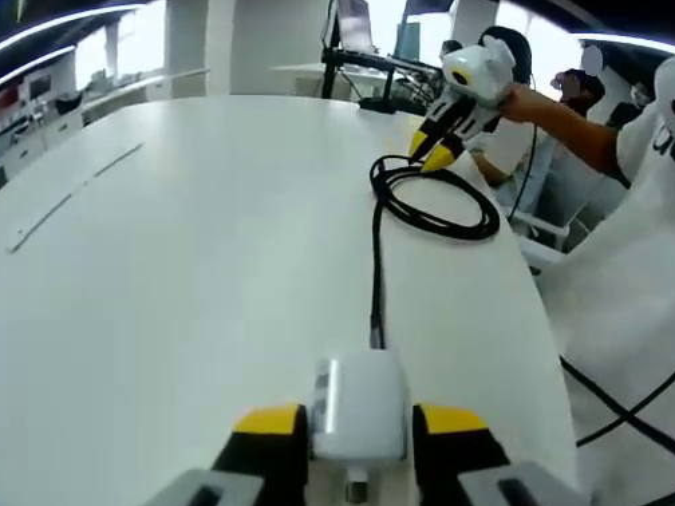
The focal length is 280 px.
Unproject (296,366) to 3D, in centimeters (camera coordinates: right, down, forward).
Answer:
(-2.2, 5.8, 13.8)

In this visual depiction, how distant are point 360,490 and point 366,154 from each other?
37.2 centimetres

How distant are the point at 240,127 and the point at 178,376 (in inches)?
16.88

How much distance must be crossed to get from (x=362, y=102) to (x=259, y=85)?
4596 mm

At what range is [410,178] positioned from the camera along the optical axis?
0.326m

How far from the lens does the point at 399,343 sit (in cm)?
15.3

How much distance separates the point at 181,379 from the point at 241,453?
0.080 meters

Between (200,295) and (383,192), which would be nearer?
(200,295)

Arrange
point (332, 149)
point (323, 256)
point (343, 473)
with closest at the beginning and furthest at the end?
point (343, 473)
point (323, 256)
point (332, 149)

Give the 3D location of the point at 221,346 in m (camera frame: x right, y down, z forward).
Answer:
(-0.065, 0.050, 0.141)

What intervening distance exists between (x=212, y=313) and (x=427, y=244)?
17.4 centimetres

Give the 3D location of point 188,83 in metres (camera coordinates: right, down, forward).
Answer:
(-2.005, -2.285, 2.874)

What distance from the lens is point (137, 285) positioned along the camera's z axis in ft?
0.538

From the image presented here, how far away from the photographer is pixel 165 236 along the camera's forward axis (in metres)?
0.207

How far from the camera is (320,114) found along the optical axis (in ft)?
1.766

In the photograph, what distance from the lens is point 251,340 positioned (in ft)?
0.479

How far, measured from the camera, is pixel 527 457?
0.315ft

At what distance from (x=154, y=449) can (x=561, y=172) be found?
44.38 inches

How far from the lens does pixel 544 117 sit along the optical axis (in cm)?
27.6

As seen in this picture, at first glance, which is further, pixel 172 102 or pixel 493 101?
pixel 172 102

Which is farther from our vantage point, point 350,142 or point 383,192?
point 350,142

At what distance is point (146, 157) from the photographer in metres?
0.339

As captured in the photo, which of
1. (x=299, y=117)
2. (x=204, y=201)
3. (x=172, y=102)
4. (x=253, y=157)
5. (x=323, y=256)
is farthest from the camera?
(x=172, y=102)
